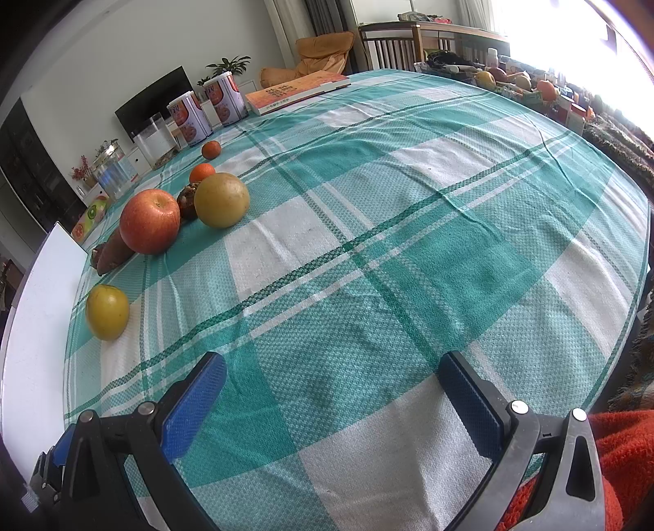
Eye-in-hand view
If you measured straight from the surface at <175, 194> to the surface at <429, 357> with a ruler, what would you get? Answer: 362 millimeters
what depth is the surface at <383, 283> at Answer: 140 millimeters
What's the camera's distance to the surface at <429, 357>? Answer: 111 millimeters
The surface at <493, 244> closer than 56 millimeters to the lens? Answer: no
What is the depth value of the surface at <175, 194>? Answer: 294 millimeters
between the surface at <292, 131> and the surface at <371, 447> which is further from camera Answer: the surface at <292, 131>
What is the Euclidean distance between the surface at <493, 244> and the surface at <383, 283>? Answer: 79 millimeters
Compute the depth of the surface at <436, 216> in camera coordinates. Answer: 159 millimeters
